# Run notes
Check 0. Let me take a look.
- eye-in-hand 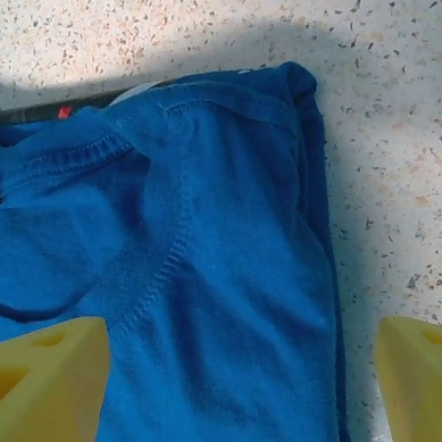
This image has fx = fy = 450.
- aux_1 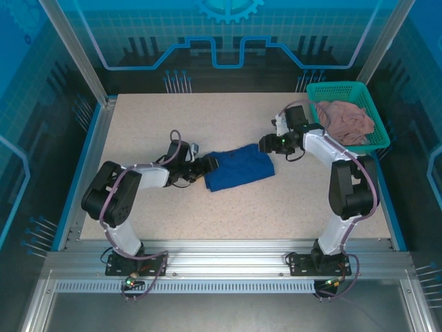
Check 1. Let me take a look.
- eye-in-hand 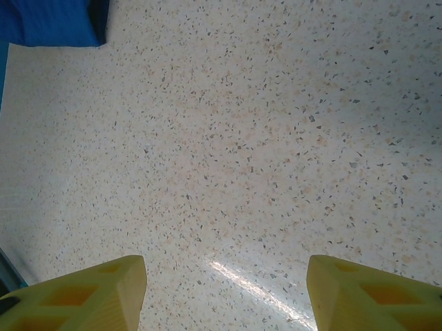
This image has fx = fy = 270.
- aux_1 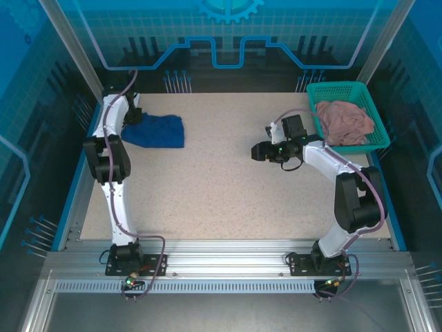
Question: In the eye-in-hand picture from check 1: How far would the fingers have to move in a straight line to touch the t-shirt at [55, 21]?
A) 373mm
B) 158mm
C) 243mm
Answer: A) 373mm

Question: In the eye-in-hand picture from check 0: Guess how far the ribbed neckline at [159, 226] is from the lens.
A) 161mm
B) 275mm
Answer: A) 161mm

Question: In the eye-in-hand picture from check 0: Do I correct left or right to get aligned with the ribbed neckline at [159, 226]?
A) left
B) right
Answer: A) left

